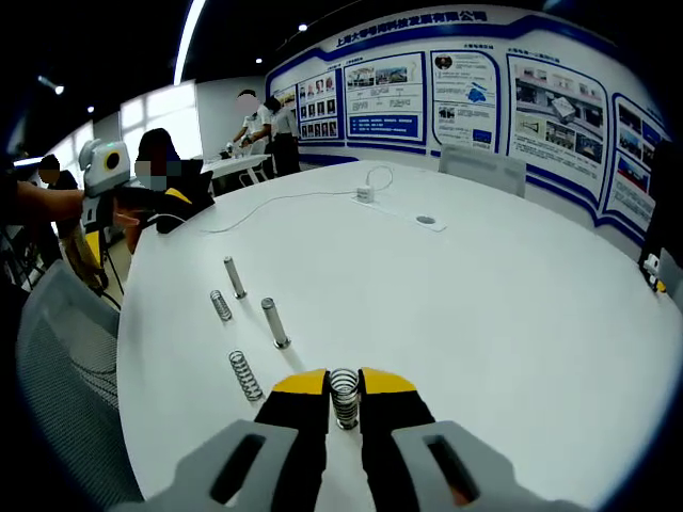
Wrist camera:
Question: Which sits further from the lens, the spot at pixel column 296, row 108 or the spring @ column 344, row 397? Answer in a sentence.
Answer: The spot at pixel column 296, row 108 is further away.

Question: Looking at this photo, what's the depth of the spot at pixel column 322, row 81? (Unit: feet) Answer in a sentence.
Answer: It's roughly 8.1 ft from the lens.

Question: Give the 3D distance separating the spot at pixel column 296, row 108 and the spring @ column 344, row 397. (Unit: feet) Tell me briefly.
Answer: roughly 14.0 ft

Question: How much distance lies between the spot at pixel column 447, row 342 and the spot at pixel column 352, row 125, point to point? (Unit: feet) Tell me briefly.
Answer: Somewhere around 9.9 ft.

